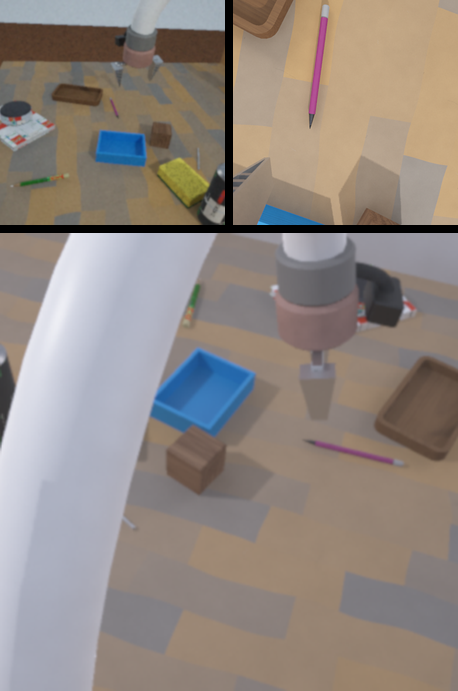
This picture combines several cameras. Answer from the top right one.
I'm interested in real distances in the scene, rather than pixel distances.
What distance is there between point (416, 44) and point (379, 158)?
0.437ft

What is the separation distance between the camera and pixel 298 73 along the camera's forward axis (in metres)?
0.214

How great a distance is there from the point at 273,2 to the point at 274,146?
148 mm

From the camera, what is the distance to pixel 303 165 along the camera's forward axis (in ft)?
0.734

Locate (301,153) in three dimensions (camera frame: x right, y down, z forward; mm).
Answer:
(-48, 45, 222)

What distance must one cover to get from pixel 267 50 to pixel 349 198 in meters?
0.185

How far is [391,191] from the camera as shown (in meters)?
0.237

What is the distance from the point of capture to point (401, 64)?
22.4 cm

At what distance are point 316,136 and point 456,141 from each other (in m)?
0.163

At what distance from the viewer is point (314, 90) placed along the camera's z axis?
0.690 ft

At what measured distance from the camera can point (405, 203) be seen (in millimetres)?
240

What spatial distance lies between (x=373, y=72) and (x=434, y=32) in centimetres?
8.0

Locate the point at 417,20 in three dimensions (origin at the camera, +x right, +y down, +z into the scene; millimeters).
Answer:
(78, -100, 222)

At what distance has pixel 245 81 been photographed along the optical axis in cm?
20.9

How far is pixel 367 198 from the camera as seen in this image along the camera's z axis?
0.235 meters

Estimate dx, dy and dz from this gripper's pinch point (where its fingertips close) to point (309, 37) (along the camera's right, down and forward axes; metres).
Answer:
(-0.048, -0.108, 0.112)

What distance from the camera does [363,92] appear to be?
223 millimetres

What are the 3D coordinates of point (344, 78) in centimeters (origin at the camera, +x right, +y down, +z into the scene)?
(-0.1, -3.7, 21.9)

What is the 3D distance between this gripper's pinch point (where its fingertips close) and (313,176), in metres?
0.141

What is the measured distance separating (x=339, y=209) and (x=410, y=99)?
0.492ft

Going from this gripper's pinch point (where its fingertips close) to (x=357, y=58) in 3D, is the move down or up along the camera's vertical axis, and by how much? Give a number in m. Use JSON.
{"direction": "up", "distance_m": 0.088}
